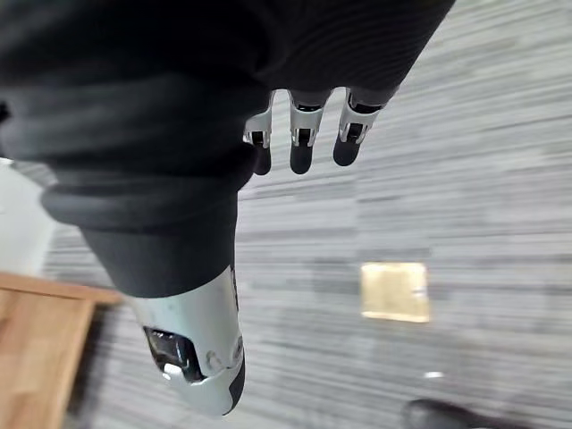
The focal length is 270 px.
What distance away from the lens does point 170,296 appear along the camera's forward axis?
0.063m

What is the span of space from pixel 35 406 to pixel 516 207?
1206 millimetres

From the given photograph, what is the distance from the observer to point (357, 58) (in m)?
0.066

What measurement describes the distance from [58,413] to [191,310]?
3.271 ft

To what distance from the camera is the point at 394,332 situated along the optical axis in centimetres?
50.3

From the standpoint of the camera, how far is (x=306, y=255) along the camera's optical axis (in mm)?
630

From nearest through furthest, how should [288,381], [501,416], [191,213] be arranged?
[191,213], [501,416], [288,381]

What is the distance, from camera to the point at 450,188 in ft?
1.846

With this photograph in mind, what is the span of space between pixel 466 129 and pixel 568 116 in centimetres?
18.1

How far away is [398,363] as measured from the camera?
1.585 feet

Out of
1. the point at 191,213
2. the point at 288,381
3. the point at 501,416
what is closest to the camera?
the point at 191,213

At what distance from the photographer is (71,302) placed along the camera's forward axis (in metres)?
0.800

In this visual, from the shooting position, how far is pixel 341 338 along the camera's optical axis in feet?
1.750

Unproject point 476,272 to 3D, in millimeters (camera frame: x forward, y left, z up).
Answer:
(490, -359, -86)

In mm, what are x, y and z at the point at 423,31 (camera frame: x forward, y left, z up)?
(63, -34, 45)

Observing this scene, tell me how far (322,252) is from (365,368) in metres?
0.241

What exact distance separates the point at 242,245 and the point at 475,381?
1.754ft

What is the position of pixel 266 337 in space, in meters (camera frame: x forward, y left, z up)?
(0.592, 0.026, -0.247)

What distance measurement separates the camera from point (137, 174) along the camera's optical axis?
0.049 metres

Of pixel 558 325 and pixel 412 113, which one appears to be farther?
pixel 412 113

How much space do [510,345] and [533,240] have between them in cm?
18.7

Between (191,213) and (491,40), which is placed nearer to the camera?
(191,213)

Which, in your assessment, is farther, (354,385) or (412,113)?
(412,113)
